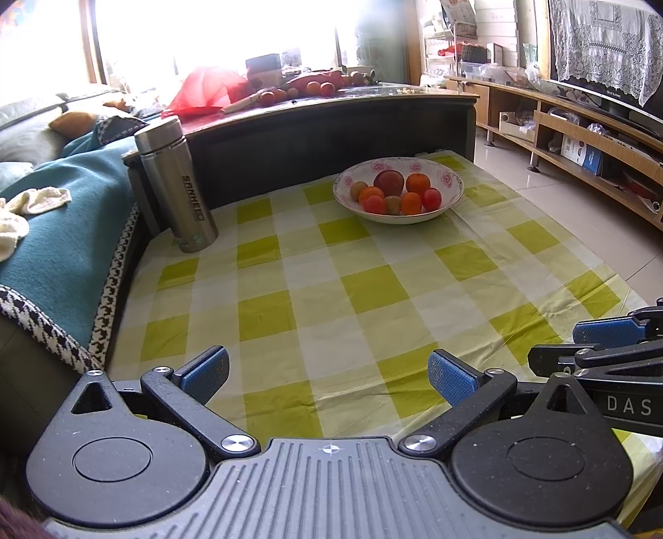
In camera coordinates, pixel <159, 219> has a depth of 0.475 m.
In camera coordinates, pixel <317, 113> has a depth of 0.445 m.
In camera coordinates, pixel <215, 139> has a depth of 0.425 m.
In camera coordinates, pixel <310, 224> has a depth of 0.426 m.
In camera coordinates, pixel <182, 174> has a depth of 0.352 m.
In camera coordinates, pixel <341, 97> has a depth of 0.464 m.
